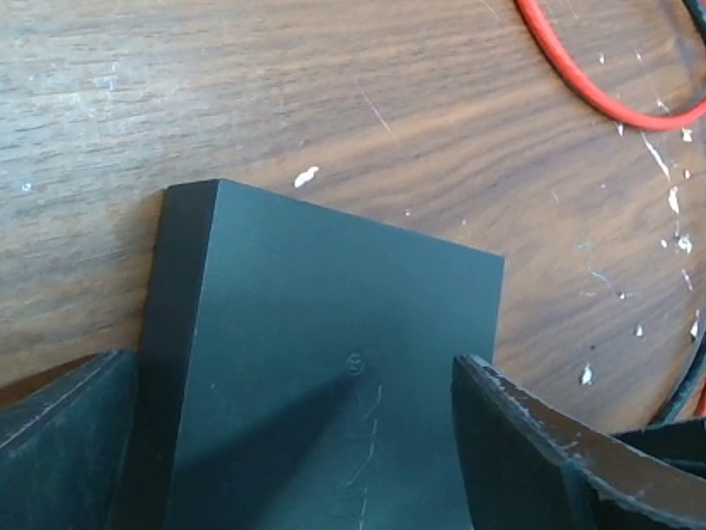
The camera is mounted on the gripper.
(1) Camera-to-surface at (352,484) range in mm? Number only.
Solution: 160
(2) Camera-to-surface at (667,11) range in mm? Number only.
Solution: 319
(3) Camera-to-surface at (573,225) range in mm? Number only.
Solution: 270
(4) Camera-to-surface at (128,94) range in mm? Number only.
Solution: 149
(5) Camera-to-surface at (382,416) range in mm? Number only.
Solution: 167
